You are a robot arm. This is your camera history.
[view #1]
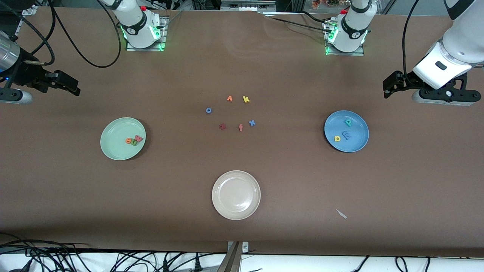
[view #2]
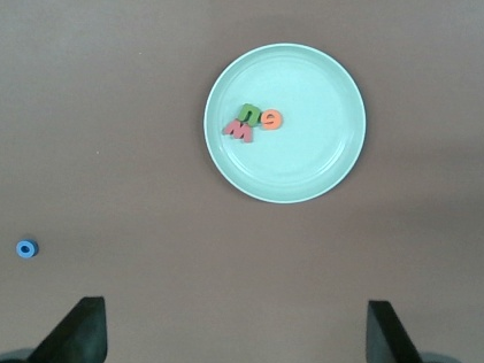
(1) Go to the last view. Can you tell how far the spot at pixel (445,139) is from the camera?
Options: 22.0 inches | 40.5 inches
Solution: 22.0 inches
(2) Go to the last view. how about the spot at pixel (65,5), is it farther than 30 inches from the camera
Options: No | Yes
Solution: No
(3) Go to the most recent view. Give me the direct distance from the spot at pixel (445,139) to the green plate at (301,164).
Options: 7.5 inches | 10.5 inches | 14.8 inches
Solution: 7.5 inches
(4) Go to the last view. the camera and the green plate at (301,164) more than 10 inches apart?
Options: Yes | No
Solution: Yes
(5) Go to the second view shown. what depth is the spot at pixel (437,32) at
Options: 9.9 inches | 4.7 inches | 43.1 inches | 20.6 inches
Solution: 20.6 inches
